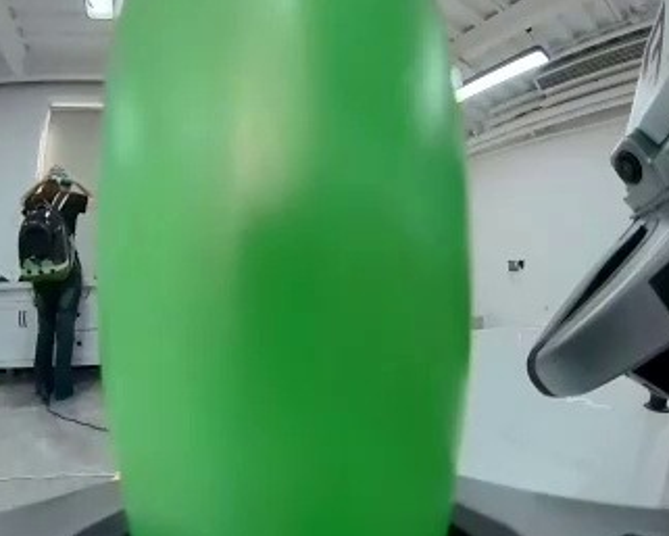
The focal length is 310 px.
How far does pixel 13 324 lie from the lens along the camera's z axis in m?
1.464

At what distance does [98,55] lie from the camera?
6.733 feet

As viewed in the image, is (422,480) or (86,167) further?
(86,167)

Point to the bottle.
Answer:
(282, 299)

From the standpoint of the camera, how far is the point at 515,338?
1.118m

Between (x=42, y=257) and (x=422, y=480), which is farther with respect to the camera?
(x=42, y=257)

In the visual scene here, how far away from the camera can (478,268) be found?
3.895m

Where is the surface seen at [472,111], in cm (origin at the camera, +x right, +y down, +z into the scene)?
(164.4, -185.2, 353.9)

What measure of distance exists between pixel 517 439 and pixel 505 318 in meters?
2.818

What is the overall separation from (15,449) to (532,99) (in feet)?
15.693

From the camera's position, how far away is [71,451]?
0.900 meters

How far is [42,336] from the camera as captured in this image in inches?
56.41

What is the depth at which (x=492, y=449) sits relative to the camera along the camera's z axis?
3.507 ft

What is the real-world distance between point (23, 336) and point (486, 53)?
14.259 feet

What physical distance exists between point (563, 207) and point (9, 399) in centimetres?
502.7

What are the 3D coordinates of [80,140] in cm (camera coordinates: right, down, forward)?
(-223.7, -125.0, 224.2)

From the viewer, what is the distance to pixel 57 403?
131.9 cm
